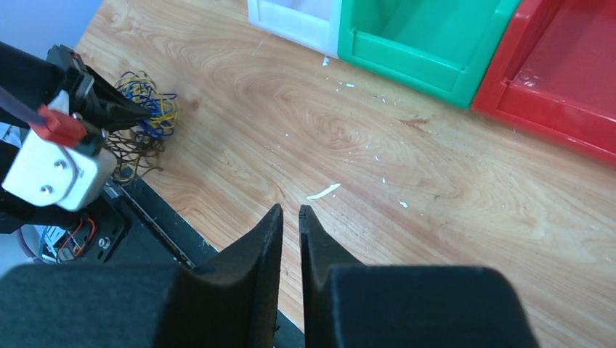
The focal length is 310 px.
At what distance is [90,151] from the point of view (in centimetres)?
19.6

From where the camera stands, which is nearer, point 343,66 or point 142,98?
point 343,66

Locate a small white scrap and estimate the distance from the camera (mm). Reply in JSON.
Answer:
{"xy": [323, 193], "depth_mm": 286}

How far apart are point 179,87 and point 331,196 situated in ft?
0.859

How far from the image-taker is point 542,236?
0.212 m

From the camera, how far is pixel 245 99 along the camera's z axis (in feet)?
1.159

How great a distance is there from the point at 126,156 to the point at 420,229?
14.80 inches

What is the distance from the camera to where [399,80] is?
0.826 ft

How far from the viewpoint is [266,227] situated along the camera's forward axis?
11.0 centimetres

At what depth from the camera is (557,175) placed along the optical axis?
0.216 metres

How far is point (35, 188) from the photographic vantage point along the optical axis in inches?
7.66

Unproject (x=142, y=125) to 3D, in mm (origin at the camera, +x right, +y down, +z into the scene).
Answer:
(-183, -52, 347)

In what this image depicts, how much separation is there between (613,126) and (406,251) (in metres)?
0.148

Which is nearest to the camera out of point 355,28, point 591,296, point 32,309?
point 32,309

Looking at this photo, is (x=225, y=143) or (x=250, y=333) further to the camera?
(x=225, y=143)

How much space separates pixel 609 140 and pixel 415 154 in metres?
0.117

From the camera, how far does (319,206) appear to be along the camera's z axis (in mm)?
285

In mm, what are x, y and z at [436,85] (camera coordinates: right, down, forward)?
(98, -65, 232)
